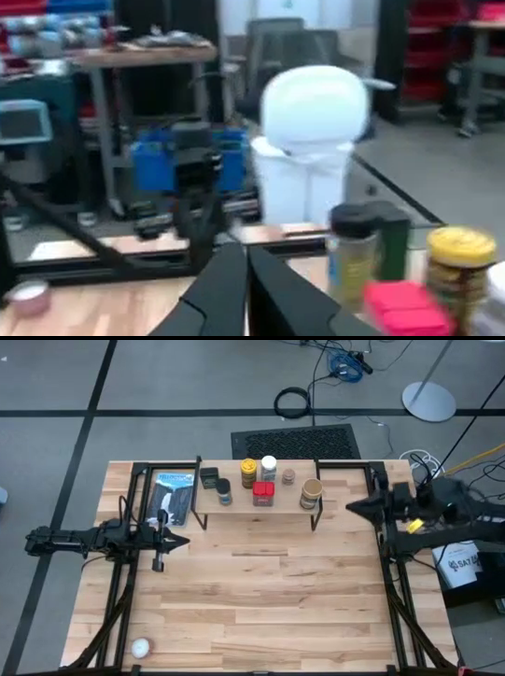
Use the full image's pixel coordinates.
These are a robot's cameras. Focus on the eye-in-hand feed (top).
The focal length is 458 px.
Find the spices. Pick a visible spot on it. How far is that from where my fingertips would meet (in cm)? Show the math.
Where the fingertips would meet: pixel (247, 265), depth ≈ 10.9 cm
Spices: pixel (405, 311), depth ≈ 33.3 cm
Ahead = object depth − fingertip depth = 33.3 − 10.9 = 22.4 cm
Right of the fingertips ≈ 13.8 cm
Down from the fingertips ≈ 7.2 cm
Straight-line distance = √(ahead² + right² + down²) = √(22.4² + 13.8² + 7.2²) = 27.3 cm
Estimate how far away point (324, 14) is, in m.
4.550
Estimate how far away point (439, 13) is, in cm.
448.3
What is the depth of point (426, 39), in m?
4.560
